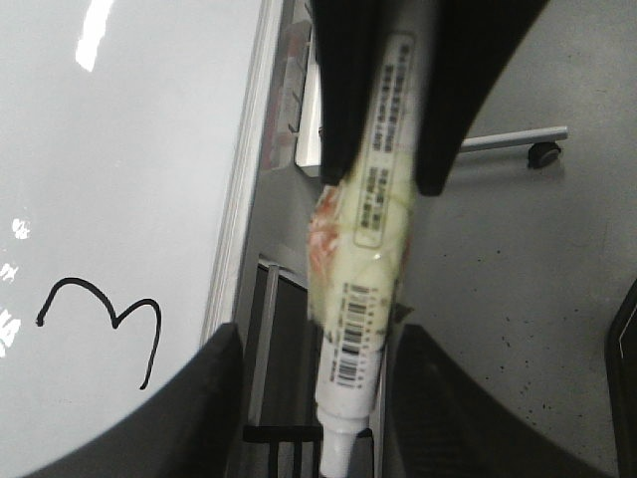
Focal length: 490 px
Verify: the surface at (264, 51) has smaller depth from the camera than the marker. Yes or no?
no

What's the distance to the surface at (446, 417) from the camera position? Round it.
8 cm

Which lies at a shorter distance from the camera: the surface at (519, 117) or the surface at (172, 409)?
the surface at (172, 409)

